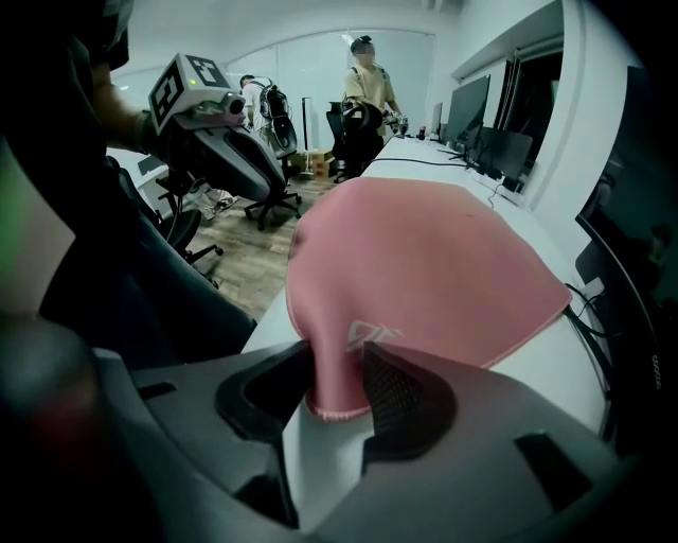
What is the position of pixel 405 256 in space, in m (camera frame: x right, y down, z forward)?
(0.081, -0.012, 0.185)

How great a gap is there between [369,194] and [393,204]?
2.07 inches

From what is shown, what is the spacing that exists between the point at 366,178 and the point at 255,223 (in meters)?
1.558

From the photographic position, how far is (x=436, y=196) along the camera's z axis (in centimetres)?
30.5

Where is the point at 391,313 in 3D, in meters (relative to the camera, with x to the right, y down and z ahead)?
(0.050, 0.045, 0.144)

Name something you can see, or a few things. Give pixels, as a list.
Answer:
- glass wall (308, 65)

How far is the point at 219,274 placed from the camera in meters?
1.129

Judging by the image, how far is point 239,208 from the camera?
70.97 inches

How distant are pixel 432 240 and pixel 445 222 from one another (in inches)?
2.75

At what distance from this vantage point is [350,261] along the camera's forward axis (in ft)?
0.579

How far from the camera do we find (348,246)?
19.2cm

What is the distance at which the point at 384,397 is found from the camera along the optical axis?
71 mm

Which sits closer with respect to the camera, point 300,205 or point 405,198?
point 405,198

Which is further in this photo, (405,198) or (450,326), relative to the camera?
(405,198)

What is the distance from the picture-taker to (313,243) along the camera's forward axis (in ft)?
0.632

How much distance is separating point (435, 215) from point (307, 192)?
83.11 inches

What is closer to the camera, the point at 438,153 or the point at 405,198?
the point at 405,198

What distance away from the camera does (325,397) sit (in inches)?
4.09
